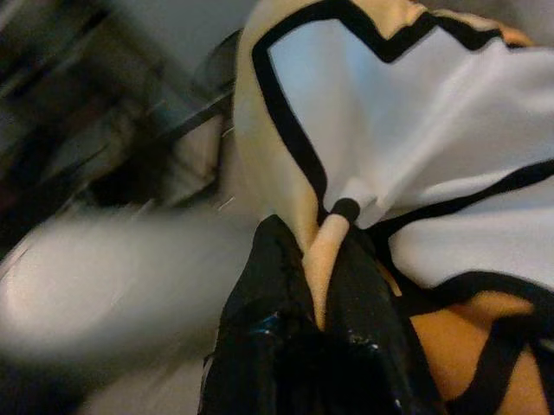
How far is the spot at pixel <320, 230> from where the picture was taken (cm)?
7.5 centimeters.

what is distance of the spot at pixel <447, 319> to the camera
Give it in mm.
80 millimeters.

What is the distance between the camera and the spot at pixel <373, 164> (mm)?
91 millimeters.

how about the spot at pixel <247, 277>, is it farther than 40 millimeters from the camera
Yes.

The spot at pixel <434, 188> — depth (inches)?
3.7 inches.

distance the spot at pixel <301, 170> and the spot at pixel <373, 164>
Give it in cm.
2.1 centimeters.

